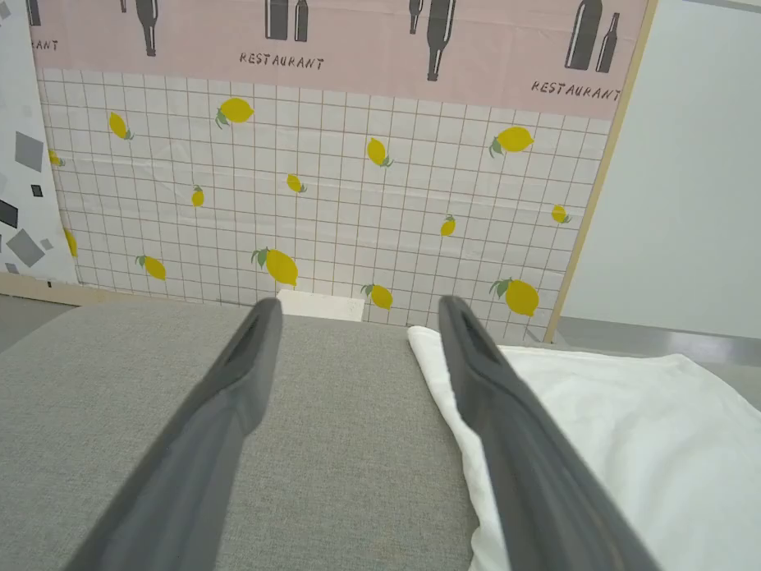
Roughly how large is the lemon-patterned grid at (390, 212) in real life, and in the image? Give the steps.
Real size ≈ 125.2 cm
Edges: (55, 176), (576, 233)
Size in the image = √((576 - 55)² + (233 - 176)²) = 524 px
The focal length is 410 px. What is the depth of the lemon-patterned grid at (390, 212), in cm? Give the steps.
Distance from the camera = focal length × real size / size in the image = 410 × 125.2 / 524 = 98.0 cm
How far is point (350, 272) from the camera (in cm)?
100.9
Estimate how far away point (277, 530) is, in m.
0.251
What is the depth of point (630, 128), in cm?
94.8
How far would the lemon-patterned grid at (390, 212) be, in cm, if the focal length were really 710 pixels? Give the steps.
Distance from the camera = focal length × real size / size in the image = 710 × 125.2 / 524 = 169.6 cm
